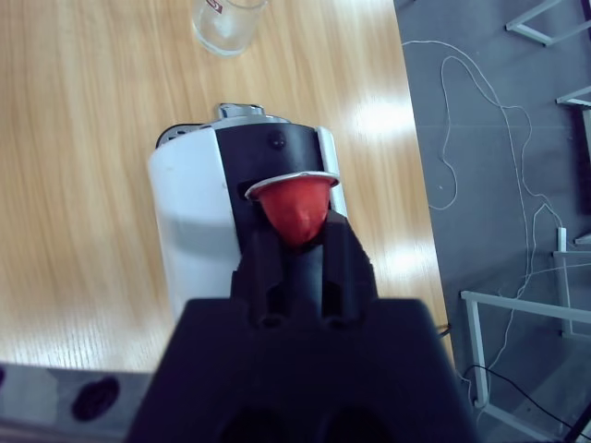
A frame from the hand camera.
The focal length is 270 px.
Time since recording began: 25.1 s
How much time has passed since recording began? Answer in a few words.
25.1 s
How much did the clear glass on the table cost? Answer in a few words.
Can't tell from the photo.
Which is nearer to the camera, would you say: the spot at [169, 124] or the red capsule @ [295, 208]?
The red capsule @ [295, 208]
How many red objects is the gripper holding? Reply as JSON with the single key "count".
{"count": 1}
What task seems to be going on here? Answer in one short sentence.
A gripper seems to be bringing a coffee capsule to a coffee machine.
